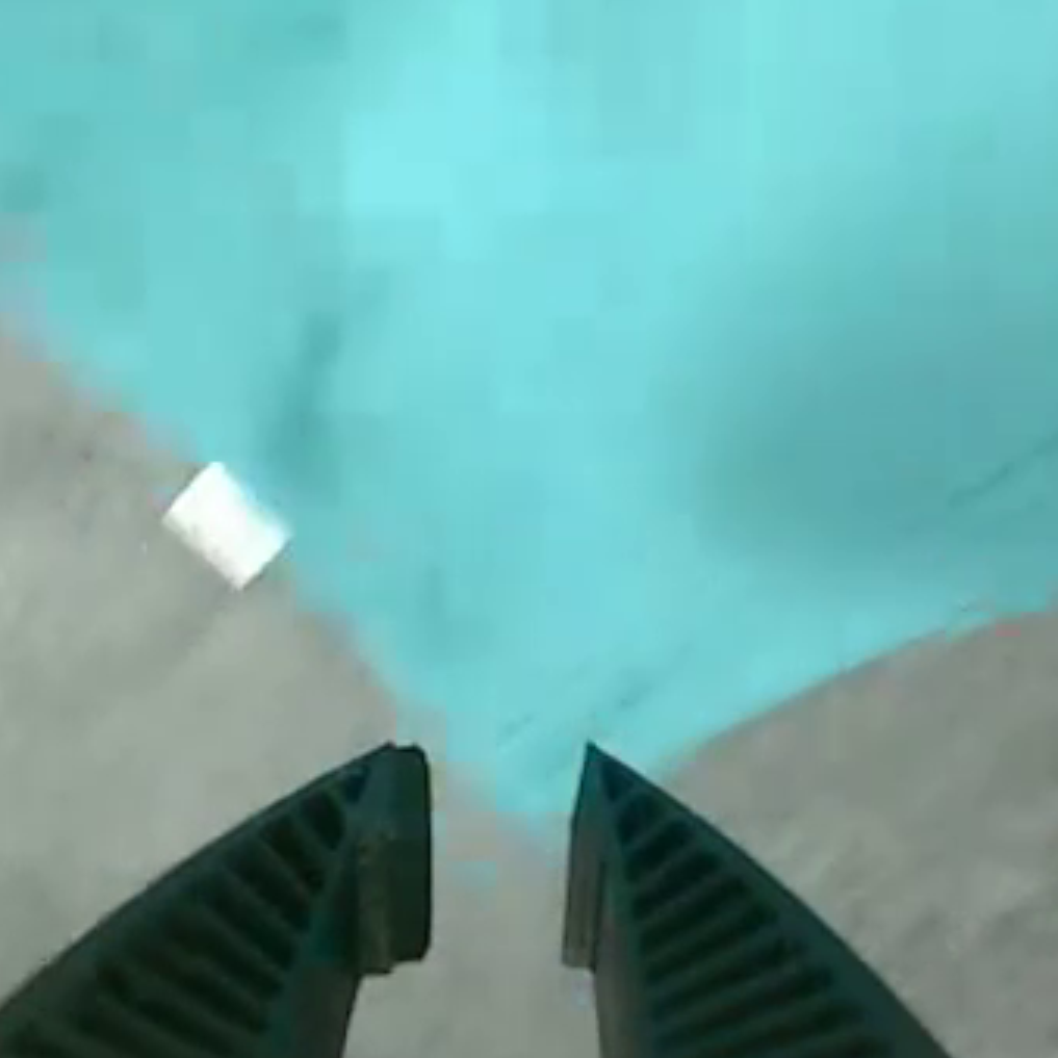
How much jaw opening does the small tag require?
15 millimetres.
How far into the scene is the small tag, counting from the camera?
188 millimetres.
